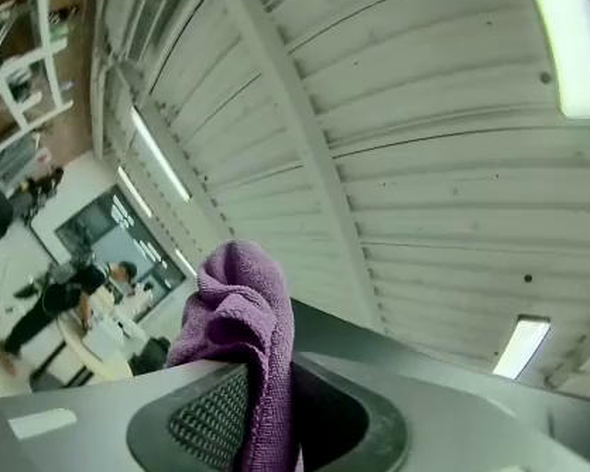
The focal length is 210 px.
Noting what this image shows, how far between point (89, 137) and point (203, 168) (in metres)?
3.685

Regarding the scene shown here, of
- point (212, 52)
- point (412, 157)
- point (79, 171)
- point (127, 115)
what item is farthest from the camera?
point (79, 171)

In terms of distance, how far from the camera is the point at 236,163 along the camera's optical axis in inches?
80.10

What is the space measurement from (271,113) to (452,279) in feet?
5.990

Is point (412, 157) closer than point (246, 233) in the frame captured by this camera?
Yes

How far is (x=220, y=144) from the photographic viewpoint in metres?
1.979

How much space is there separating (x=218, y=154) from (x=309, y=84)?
4.298ft

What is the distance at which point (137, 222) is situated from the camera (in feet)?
12.389

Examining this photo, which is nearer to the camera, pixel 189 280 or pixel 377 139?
pixel 377 139

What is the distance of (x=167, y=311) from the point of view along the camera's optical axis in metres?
3.798

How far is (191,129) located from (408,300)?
2825 millimetres

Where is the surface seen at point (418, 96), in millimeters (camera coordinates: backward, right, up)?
(-916, 636, 700)

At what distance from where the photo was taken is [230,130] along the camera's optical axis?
178.8 centimetres

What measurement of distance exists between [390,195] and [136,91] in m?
2.569

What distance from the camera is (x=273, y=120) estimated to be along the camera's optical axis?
1.502 m

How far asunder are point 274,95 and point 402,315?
221.0 centimetres

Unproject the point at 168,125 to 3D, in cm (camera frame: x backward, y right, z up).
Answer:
(-223.9, -154.8, 141.1)

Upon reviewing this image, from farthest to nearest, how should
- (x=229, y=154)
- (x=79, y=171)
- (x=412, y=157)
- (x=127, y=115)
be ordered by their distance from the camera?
(x=79, y=171) > (x=127, y=115) > (x=229, y=154) > (x=412, y=157)

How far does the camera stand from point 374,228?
5.248 ft

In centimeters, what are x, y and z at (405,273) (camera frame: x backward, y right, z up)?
(-168.5, 92.5, -30.4)

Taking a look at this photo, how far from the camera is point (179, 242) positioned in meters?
3.918

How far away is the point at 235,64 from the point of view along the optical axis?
1313mm
